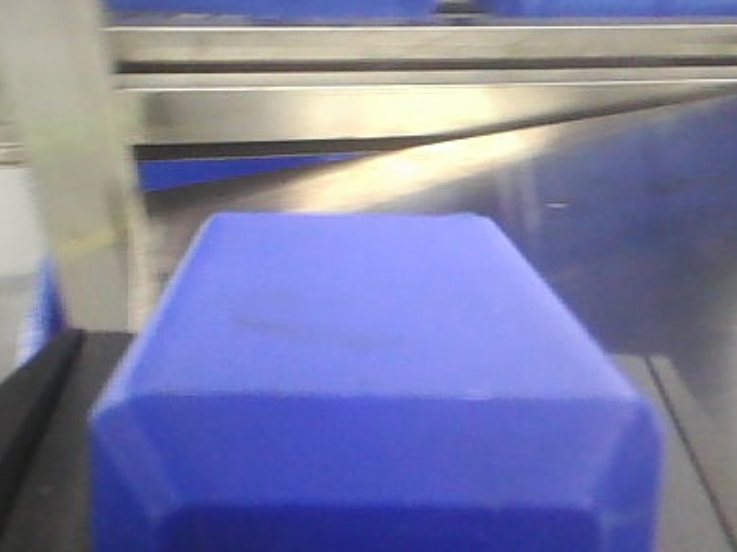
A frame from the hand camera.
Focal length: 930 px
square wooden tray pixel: Not found
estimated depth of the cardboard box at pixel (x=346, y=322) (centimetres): No cardboard box in view
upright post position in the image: (x=46, y=81)
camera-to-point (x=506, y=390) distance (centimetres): 7.3
